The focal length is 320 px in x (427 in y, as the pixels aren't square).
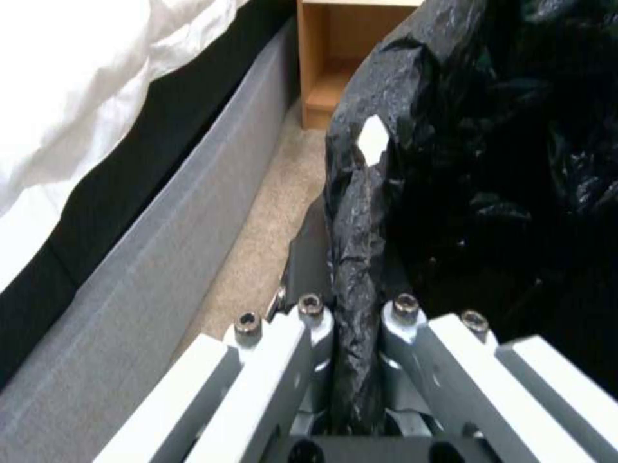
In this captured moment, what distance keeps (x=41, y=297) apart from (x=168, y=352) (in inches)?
8.29

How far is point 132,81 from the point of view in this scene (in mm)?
352

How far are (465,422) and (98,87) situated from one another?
0.362 meters

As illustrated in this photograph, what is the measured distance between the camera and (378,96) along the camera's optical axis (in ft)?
0.400

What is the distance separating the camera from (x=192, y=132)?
0.585m

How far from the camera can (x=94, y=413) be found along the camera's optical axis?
0.402m

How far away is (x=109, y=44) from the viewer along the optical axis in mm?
307

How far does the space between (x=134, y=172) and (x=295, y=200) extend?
1.291 ft

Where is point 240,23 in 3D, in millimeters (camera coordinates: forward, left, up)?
(705, 156, 354)

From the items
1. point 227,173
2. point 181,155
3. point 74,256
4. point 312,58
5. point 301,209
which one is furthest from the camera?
point 312,58

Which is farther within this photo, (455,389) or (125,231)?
(125,231)

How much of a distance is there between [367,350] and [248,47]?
0.779 m

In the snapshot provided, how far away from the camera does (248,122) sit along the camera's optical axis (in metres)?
0.714

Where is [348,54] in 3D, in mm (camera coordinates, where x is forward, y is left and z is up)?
(1108, -139, 473)

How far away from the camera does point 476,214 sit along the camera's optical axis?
0.193 meters

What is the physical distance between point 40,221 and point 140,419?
0.280 m

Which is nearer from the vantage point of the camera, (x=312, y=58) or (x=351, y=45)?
(x=312, y=58)

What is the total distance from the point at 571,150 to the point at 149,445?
21.6 centimetres

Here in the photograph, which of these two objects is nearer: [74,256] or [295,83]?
[74,256]

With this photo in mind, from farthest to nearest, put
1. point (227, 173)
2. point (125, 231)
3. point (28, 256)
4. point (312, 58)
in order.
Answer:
point (312, 58), point (227, 173), point (125, 231), point (28, 256)

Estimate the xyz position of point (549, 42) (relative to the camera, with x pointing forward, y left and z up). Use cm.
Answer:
(14.5, -11.2, 6.7)

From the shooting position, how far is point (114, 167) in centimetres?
42.5

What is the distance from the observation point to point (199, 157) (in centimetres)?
58.1
